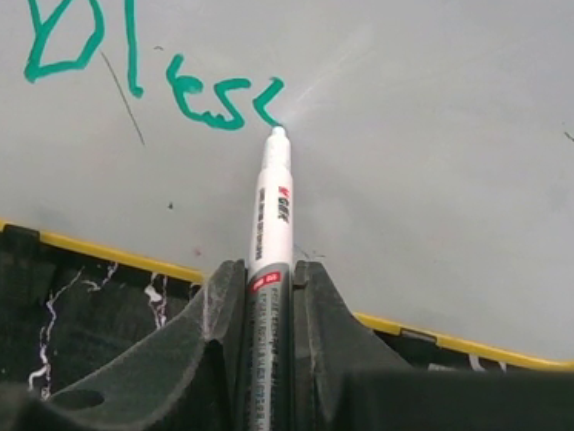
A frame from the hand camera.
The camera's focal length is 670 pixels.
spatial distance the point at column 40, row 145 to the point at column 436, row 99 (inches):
5
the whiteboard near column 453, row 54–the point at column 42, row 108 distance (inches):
5
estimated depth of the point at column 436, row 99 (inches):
7
